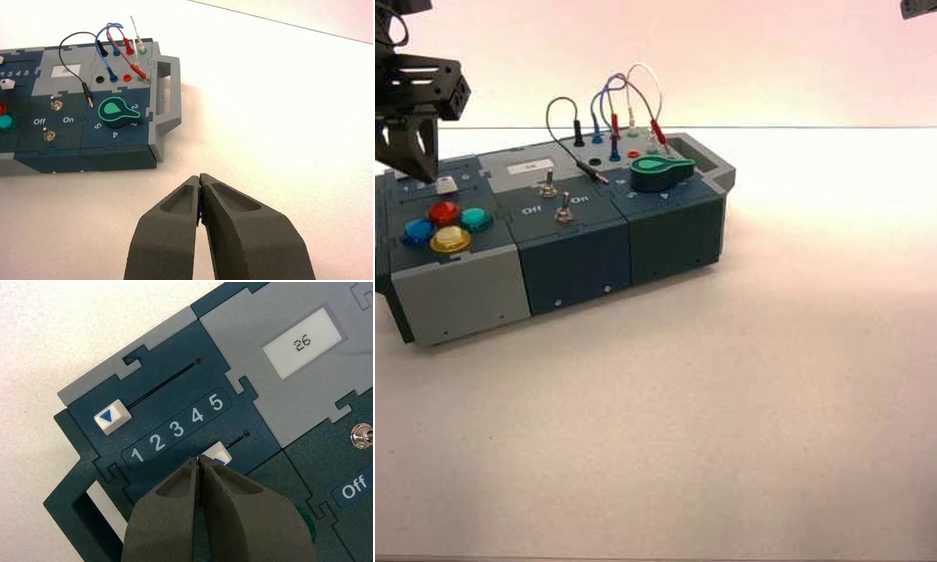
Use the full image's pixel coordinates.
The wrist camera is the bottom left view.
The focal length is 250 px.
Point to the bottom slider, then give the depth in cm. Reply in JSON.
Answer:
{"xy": [218, 452], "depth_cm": 15.8}

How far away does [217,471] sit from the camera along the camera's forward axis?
11.3cm

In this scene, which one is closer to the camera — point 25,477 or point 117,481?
point 117,481

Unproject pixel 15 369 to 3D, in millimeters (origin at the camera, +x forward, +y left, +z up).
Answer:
(237, 164, 50)

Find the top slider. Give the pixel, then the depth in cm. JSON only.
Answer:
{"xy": [110, 416], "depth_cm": 14.2}

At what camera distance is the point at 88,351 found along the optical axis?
0.241 meters

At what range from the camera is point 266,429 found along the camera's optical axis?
164 millimetres

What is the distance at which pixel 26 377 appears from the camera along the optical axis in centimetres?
23.8

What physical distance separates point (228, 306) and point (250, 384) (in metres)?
0.051

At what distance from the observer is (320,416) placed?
0.547 ft

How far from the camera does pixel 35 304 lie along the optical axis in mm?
236

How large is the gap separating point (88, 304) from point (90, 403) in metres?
0.136

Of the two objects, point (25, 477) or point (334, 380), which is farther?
point (25, 477)

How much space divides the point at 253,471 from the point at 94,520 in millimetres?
112

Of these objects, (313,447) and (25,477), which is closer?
(313,447)

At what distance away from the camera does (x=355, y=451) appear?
169 millimetres

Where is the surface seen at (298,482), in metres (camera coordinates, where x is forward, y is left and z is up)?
(0.167, -0.073, -0.040)

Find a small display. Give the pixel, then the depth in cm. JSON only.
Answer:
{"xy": [303, 343], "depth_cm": 16.5}

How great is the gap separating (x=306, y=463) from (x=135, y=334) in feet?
0.610

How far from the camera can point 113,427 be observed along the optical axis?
0.485 ft
